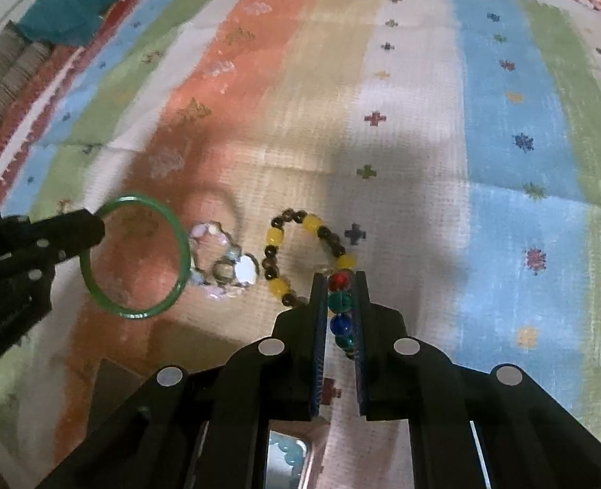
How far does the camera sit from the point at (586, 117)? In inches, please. Roughly 9.1 inches
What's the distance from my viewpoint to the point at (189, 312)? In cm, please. Roughly 24.2 centimeters
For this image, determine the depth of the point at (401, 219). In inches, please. Roughly 9.3 inches
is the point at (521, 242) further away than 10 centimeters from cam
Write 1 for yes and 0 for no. 1
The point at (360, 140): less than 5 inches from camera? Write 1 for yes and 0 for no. 0
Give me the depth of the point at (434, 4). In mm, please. Roughly 329 millimeters
